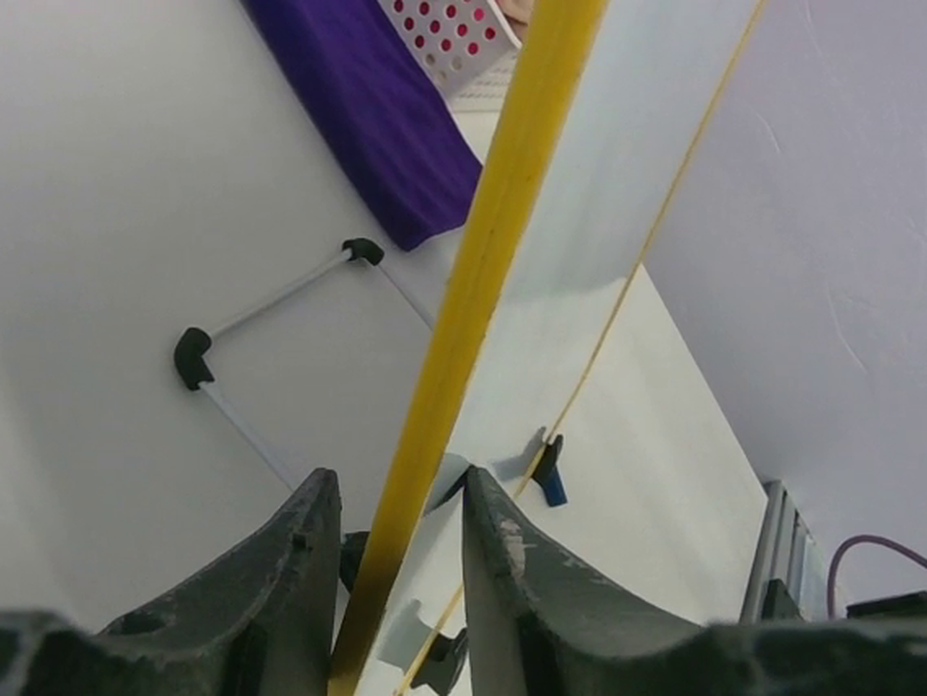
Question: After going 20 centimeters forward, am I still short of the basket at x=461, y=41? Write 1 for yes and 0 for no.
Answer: 1

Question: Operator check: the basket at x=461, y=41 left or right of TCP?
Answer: right

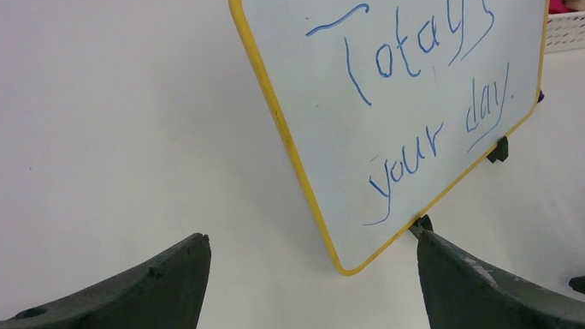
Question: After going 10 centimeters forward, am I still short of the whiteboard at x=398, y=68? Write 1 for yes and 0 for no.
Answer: 1

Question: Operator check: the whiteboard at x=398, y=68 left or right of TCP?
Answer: right

